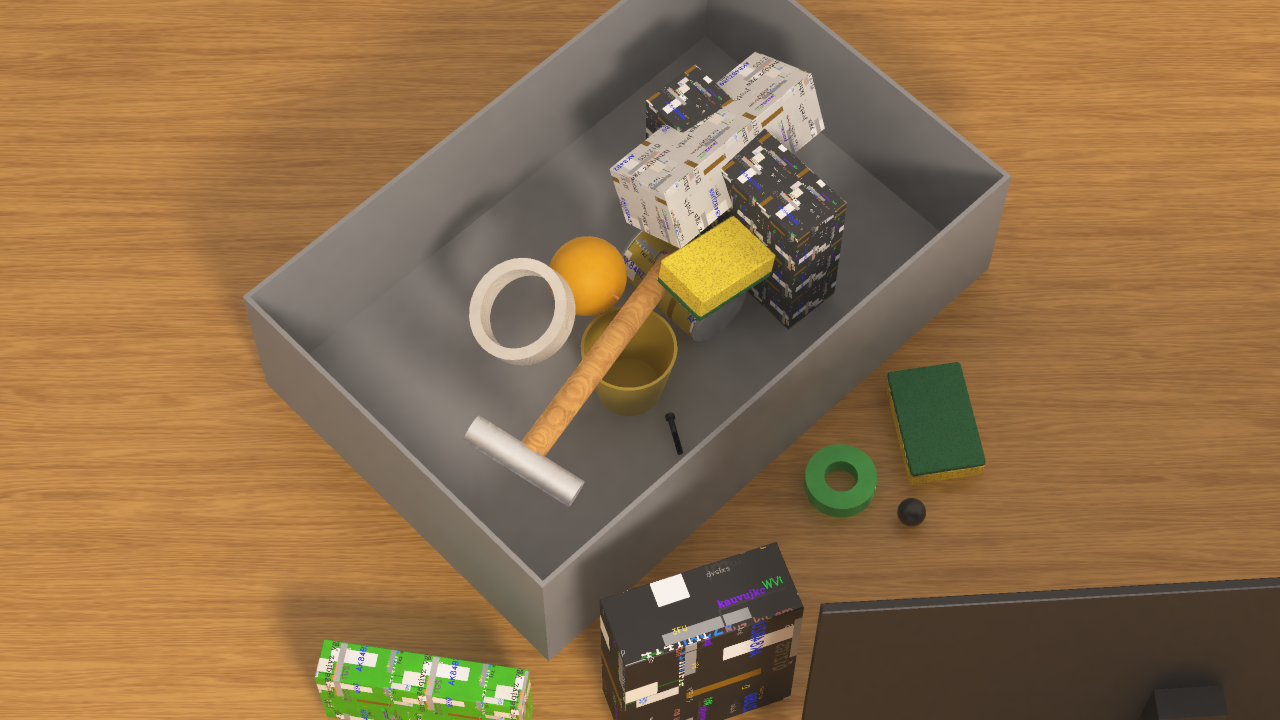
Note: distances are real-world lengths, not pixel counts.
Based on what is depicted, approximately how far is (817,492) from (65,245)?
0.794 metres

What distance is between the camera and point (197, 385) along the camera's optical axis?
2.404 metres

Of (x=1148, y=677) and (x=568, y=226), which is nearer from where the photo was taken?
(x=1148, y=677)

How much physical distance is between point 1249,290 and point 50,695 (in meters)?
1.217

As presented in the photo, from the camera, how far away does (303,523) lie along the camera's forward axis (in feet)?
7.660

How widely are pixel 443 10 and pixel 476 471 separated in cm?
54.4

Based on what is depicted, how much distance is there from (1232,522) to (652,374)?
22.35 inches

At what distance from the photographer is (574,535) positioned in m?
2.326

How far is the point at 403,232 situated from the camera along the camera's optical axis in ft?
7.851

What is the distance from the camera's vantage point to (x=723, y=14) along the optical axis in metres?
2.536

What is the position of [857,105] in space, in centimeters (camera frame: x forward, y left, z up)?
(244.6, -21.5, 25.1)

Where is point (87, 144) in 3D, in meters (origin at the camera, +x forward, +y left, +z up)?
(2.537, 0.566, 0.221)

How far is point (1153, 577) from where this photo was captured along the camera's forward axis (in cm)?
230.9

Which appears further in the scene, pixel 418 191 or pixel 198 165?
pixel 198 165

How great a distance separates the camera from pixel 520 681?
215.5cm

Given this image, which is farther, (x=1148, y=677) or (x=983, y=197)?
(x=983, y=197)

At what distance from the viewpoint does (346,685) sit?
216.2cm
